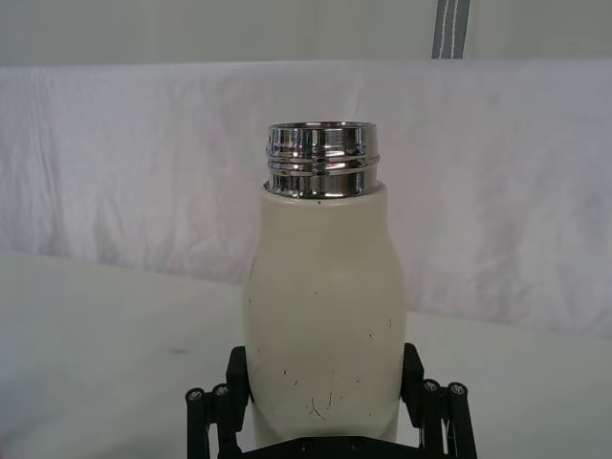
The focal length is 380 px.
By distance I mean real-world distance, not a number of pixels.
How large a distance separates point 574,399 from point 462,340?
0.365 feet

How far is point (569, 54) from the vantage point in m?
0.601

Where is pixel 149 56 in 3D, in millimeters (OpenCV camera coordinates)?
(-348, -389, 813)

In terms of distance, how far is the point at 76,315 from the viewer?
45.6 centimetres

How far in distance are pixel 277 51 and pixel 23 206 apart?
56.3 cm

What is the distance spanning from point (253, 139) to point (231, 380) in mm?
433

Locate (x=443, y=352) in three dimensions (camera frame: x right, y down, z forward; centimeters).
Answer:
(14.2, 12.4, 39.8)

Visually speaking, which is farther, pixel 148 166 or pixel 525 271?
pixel 148 166

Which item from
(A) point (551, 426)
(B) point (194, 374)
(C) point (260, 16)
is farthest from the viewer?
(C) point (260, 16)

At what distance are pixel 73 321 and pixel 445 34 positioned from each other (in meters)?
0.700

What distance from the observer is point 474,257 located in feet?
1.648

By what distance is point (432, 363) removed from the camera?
1.246 feet

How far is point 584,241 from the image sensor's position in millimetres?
461

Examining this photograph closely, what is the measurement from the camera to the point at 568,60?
42.5 centimetres

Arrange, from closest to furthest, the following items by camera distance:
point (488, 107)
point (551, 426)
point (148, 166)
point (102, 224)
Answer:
point (551, 426) → point (488, 107) → point (148, 166) → point (102, 224)

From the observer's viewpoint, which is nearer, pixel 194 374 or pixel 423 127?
pixel 194 374

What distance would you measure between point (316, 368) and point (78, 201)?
26.34 inches

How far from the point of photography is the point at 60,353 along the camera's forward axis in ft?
1.265

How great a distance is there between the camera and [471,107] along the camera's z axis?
453 millimetres

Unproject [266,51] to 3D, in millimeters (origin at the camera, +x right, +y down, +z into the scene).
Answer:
(-86, -367, 744)

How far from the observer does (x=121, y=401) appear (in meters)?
0.323

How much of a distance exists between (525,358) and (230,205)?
0.431 m

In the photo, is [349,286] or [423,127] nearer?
[349,286]
